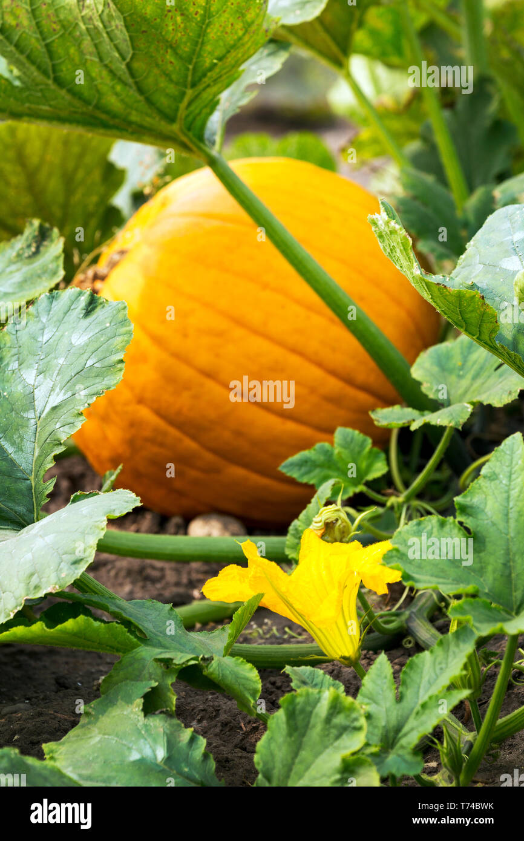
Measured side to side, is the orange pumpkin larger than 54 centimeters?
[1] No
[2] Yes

1

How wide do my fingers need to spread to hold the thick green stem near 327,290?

1.5 centimeters

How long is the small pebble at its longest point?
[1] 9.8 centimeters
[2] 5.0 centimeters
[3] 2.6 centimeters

2

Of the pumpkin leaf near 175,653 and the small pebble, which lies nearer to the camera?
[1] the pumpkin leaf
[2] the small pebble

1

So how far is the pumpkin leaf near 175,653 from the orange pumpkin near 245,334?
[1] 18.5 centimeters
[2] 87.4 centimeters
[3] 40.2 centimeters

3

